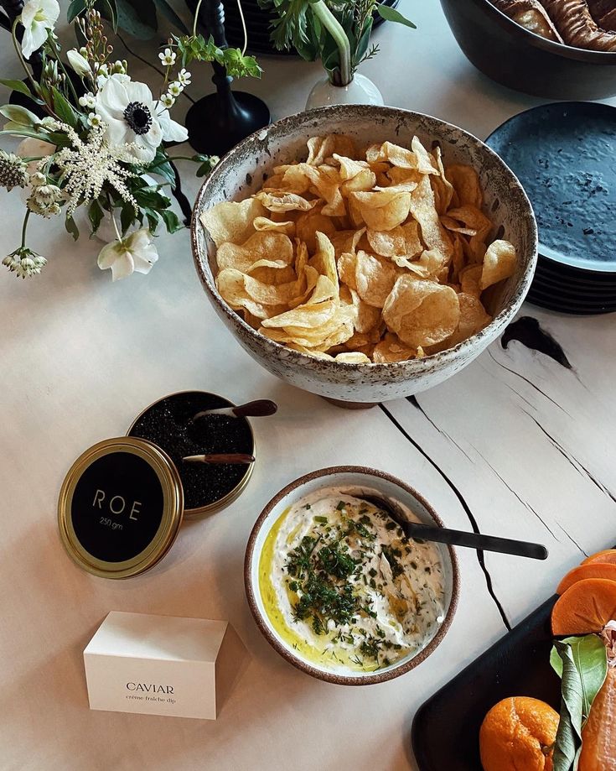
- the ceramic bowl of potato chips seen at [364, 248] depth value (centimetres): 76.9
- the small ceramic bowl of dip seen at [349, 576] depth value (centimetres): 74.3
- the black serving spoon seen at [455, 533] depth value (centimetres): 71.6
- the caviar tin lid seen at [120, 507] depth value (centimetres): 74.3
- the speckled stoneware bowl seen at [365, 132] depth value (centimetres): 80.1
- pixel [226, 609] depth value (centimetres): 76.8
